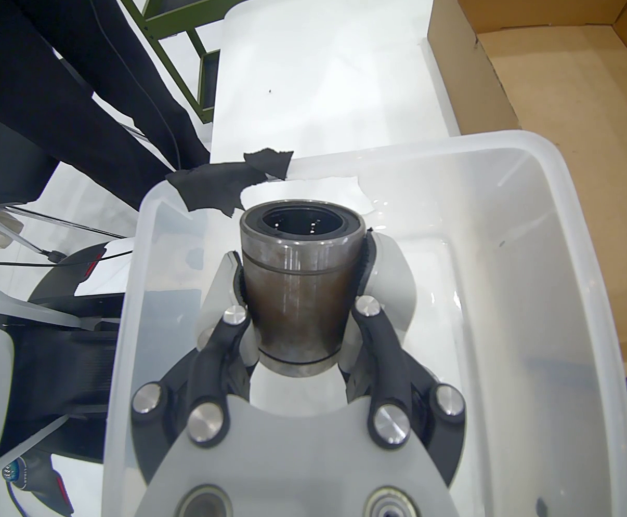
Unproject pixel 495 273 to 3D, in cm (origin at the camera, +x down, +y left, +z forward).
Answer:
(0.9, -10.9, 14.6)

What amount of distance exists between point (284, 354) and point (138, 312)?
7.0 centimetres

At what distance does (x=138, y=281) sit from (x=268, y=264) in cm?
7.2

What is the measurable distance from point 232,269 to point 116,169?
2.126 ft

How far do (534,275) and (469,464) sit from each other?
0.413ft

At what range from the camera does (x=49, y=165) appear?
0.50 metres

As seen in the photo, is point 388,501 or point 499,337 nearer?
point 388,501

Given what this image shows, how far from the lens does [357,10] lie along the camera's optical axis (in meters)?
0.27

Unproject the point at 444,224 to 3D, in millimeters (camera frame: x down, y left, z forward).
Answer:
(-25, -92, 175)

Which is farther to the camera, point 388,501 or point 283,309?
point 283,309

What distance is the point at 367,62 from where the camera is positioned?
24.8cm

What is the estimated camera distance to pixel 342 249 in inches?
3.53

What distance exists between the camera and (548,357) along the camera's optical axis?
10.4cm

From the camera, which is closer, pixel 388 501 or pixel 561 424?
pixel 388 501

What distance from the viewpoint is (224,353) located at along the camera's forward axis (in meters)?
0.08

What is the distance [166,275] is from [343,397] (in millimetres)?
138

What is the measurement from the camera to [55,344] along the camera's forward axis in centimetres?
45.0

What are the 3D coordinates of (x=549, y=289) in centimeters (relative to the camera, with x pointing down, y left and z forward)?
(1.3, -10.0, 10.1)

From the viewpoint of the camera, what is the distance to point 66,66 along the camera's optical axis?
411mm

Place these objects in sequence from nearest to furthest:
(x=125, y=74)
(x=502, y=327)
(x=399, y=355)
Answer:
1. (x=399, y=355)
2. (x=502, y=327)
3. (x=125, y=74)

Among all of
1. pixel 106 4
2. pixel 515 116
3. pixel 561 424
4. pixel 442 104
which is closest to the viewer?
pixel 561 424

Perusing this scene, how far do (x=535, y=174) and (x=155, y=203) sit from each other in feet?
0.59

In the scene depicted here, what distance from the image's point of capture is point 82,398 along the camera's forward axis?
46.5 centimetres
